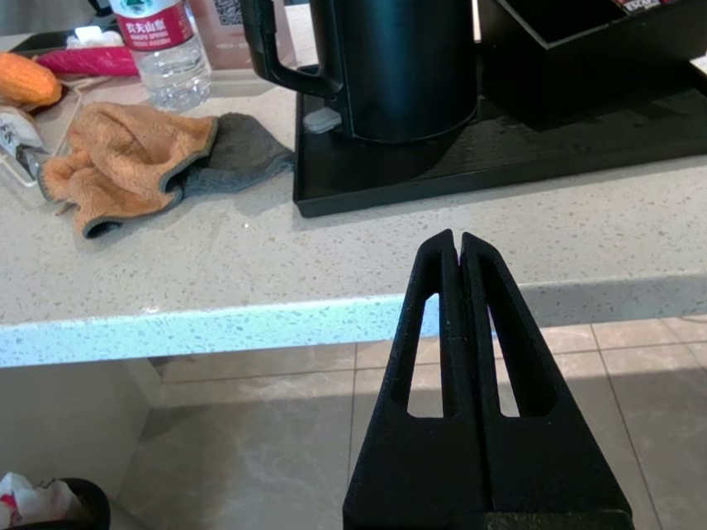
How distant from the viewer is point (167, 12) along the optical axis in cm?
52.7

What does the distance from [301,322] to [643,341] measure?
1.224 meters

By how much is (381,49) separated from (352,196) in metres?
0.116

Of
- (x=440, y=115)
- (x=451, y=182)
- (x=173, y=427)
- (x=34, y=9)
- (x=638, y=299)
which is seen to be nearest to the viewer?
(x=638, y=299)

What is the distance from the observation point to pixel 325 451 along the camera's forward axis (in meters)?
1.272

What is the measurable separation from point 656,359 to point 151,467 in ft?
4.157

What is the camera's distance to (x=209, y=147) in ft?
1.542

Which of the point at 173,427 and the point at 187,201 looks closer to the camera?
the point at 187,201

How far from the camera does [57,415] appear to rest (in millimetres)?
1141

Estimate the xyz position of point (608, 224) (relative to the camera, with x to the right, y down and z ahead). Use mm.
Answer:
(175, -28, 350)

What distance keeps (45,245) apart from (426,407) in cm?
97.6

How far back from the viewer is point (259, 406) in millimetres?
1393

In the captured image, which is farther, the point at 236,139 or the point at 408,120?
the point at 236,139

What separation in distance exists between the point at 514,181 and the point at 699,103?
19.1 cm

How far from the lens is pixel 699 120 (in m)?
0.412

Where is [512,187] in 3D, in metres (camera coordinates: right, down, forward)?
(0.121, -0.059, 0.396)

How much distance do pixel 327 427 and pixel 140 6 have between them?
1.026m

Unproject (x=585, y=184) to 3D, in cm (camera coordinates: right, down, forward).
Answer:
(17.3, -6.0, 38.4)

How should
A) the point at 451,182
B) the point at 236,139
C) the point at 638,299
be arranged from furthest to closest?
1. the point at 236,139
2. the point at 451,182
3. the point at 638,299

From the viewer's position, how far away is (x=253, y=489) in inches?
48.89

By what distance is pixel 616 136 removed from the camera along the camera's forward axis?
0.416m

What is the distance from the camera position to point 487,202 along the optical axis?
0.389m

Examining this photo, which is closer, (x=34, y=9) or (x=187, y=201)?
(x=187, y=201)
